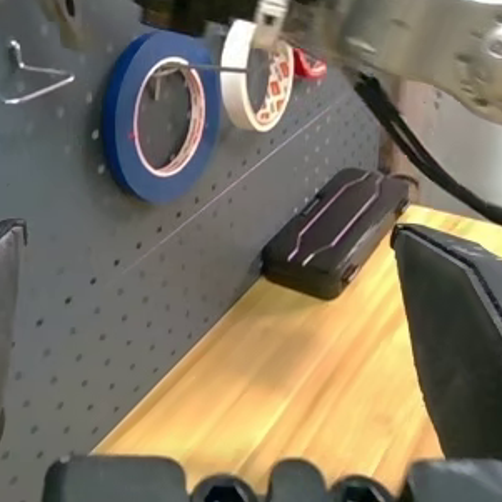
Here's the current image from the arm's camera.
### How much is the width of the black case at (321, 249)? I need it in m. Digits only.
0.083

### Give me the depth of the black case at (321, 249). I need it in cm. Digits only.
62.5

